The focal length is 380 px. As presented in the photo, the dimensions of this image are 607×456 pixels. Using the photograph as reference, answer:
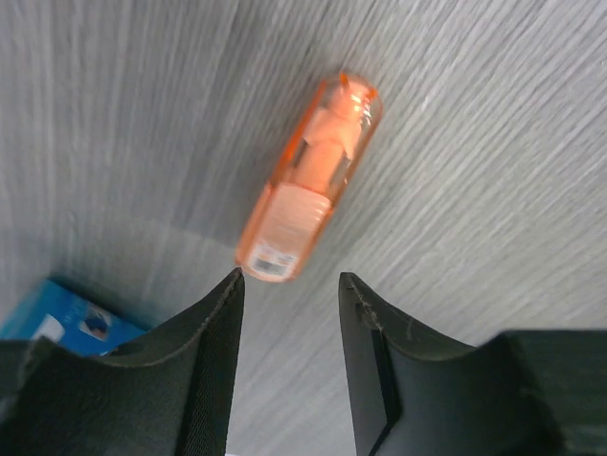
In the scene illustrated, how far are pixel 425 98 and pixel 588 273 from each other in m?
0.119

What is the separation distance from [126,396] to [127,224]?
0.385ft

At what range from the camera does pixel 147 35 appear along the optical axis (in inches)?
4.14

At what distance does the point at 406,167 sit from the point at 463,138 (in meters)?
0.020

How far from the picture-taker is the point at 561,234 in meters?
0.151

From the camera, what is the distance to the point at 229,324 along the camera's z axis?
0.109 meters

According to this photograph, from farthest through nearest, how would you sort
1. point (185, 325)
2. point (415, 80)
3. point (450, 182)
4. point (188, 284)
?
point (188, 284) → point (450, 182) → point (415, 80) → point (185, 325)

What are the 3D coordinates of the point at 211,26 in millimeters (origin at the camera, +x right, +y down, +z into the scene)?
(-25, -55, 103)

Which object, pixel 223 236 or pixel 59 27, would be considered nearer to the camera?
pixel 59 27

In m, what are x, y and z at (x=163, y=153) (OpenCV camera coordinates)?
(-0.049, -0.026, 0.130)

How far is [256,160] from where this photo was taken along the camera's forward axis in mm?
131

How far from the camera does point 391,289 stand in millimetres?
176

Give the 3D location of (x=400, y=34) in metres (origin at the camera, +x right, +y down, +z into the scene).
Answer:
(0.027, -0.053, 0.103)

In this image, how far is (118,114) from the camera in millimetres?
121

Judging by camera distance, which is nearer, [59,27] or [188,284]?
[59,27]

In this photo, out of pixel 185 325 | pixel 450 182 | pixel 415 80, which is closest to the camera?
pixel 185 325

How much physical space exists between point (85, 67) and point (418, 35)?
0.097 metres

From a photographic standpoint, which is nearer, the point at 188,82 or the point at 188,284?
the point at 188,82

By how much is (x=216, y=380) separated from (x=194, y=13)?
96 millimetres

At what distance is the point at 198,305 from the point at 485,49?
0.355 ft

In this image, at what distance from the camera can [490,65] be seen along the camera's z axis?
0.355 ft

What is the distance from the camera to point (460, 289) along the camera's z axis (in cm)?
17.5

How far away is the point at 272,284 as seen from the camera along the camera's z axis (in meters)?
0.175
